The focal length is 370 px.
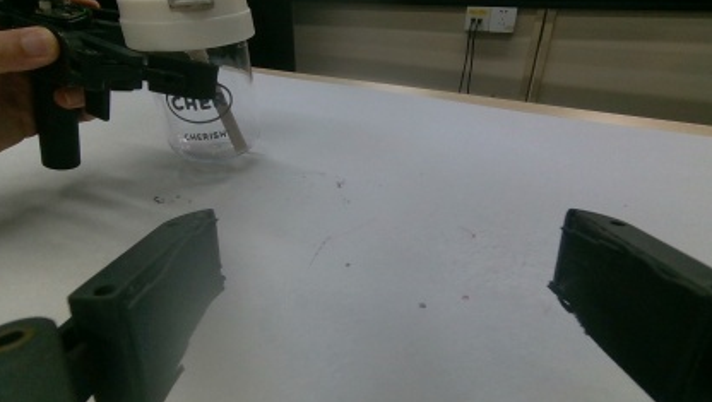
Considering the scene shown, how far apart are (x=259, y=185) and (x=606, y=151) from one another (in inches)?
11.21

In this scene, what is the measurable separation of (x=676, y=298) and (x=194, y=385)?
15.5 cm

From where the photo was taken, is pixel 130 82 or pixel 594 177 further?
pixel 594 177

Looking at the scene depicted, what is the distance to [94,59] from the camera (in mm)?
194

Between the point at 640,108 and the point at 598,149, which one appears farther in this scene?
the point at 640,108

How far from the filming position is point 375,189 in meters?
0.268

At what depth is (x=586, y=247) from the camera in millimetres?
82

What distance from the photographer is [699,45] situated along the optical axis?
112.5 centimetres

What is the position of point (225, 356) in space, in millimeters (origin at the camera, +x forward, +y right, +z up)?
(156, -55, -66)

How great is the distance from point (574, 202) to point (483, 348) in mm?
140

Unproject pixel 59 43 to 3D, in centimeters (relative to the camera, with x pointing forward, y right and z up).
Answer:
(19.5, -15.8, 8.4)

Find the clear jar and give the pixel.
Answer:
(204, 124)

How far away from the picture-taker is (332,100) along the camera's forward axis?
1.450ft

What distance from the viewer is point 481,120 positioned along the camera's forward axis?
374mm

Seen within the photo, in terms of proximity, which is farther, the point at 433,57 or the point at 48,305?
the point at 433,57

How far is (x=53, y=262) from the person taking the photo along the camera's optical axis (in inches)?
8.25

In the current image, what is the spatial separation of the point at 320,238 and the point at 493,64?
4.611ft

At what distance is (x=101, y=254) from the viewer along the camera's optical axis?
21.4 centimetres
